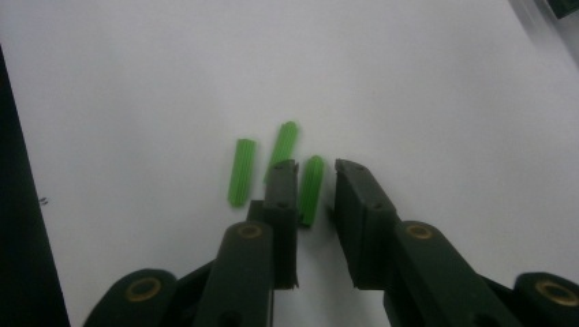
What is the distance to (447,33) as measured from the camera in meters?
0.121

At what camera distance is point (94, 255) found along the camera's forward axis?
0.113 metres

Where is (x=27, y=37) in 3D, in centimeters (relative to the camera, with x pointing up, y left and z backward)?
(5.4, 11.1, -12.5)

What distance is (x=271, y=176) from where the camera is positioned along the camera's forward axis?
85mm

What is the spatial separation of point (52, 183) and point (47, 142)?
0.67 inches

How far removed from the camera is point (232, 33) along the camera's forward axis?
12.3cm

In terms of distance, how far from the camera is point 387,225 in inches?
2.75

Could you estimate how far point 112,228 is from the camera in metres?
0.114

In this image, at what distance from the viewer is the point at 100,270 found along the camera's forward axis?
11.2 centimetres

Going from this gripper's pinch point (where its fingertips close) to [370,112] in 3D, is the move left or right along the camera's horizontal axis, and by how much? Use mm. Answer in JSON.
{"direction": "right", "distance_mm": 23}

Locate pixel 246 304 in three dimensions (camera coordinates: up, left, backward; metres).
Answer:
(-0.023, 0.007, -0.048)

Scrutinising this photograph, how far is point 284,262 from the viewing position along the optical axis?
2.86 inches

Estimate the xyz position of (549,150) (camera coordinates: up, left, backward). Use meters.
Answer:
(0.005, -0.100, -0.114)

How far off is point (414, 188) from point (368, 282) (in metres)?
0.052

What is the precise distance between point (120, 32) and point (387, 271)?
136 millimetres

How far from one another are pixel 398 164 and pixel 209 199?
7.4 centimetres

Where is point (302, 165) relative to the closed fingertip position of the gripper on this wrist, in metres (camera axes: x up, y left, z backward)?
(0.006, 0.004, -0.002)

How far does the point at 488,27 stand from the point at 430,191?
73 mm

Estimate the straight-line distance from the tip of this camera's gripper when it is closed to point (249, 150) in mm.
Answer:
26

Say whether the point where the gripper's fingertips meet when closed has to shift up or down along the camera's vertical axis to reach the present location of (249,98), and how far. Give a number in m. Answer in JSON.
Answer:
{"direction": "up", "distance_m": 0.032}

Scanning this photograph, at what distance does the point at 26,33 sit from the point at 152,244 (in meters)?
0.106

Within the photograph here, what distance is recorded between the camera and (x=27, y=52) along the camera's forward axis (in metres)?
0.124
